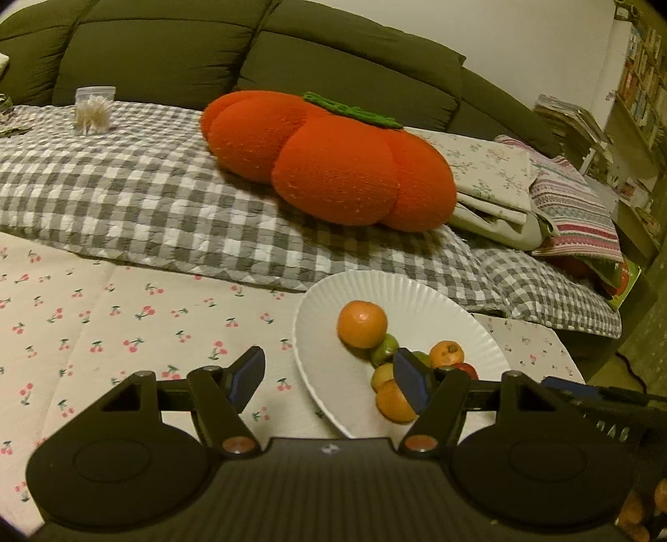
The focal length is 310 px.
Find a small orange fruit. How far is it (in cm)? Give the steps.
Position in the image: (362, 320)
Endpoints: (337, 320), (387, 328)
Apparent size = √((387 − 337)² + (328 − 320)²) = 51 px
True size ≈ 4.1 cm
Distance from the camera = focal length × true size / apparent size = 310 × 4.1 / 51 = 24.9 cm
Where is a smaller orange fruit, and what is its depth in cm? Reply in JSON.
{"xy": [392, 403], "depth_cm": 20.1}
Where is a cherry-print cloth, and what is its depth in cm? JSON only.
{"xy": [79, 322], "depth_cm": 19.2}
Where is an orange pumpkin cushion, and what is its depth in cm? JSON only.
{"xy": [344, 170], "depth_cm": 28.0}
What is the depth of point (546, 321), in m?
0.429
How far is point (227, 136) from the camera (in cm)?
28.3
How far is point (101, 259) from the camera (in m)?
0.248
